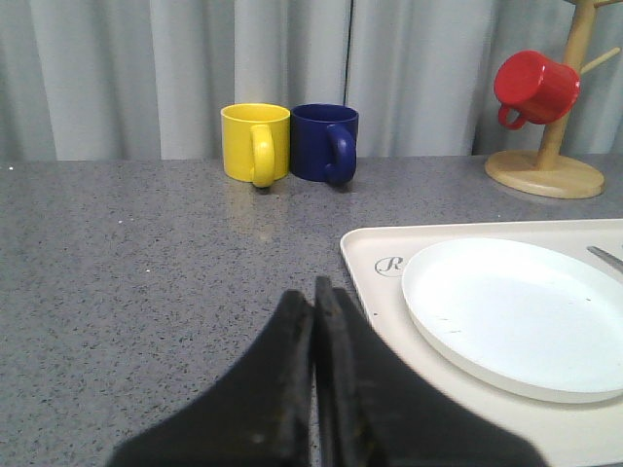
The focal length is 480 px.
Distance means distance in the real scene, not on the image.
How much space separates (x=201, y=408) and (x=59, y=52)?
644 mm

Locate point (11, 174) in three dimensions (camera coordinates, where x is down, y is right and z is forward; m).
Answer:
(-0.047, -0.381, 0.609)

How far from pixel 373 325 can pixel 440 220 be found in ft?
0.701

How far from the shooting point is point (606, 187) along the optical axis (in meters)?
0.650

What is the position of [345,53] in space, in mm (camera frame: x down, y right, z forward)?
(-214, 44, 650)

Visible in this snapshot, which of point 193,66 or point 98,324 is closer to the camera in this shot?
point 98,324

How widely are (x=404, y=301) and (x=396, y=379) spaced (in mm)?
336

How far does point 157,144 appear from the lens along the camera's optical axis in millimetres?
685

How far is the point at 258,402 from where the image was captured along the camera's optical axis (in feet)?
0.228

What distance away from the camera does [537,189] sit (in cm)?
61.2

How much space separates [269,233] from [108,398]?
0.764 feet

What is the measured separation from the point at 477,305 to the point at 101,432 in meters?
0.289

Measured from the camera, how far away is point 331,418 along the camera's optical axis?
0.089 meters

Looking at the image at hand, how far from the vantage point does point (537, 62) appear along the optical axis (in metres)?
0.543

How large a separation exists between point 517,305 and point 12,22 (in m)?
0.663

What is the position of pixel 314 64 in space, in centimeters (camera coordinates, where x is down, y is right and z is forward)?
(-20.0, 0.3, 64.8)

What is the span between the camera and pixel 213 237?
484 mm

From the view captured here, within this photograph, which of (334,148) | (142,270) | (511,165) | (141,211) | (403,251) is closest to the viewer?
(142,270)

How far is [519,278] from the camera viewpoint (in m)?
0.432

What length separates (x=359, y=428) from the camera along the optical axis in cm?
6.9

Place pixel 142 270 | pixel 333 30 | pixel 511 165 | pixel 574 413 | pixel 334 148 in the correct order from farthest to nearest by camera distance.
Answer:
pixel 511 165 → pixel 333 30 → pixel 334 148 → pixel 142 270 → pixel 574 413

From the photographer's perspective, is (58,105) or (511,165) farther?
(511,165)

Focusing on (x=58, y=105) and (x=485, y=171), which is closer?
(x=58, y=105)
